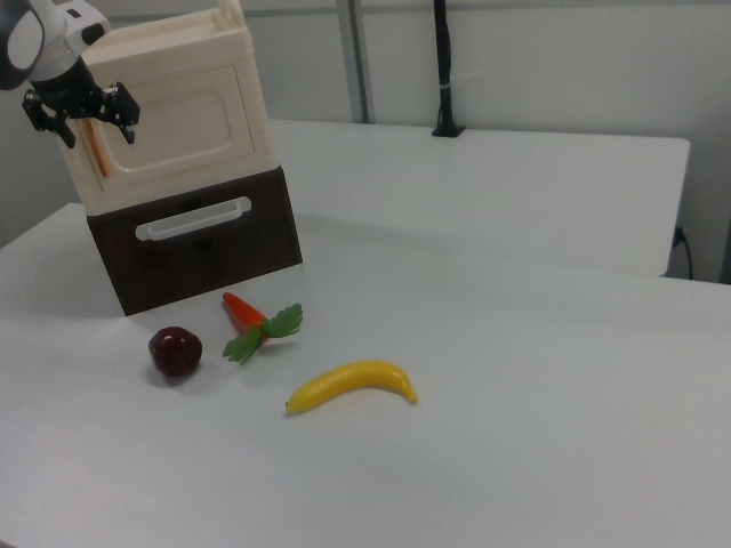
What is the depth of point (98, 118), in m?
0.989
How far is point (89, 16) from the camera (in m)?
0.898
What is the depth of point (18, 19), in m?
0.762
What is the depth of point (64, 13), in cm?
89.4
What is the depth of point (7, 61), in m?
0.756
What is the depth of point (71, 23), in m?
0.882
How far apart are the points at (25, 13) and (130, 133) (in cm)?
27.6
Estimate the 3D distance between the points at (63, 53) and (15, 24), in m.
0.117
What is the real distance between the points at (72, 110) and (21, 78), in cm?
19.7
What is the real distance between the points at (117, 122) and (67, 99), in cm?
8.6
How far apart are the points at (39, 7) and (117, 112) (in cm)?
21.4
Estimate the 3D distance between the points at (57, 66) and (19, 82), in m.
0.097
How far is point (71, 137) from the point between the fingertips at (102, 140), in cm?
4.5
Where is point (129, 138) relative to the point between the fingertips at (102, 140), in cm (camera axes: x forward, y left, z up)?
-1.8, -4.8, 0.0
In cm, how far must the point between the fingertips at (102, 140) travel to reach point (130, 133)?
5.7
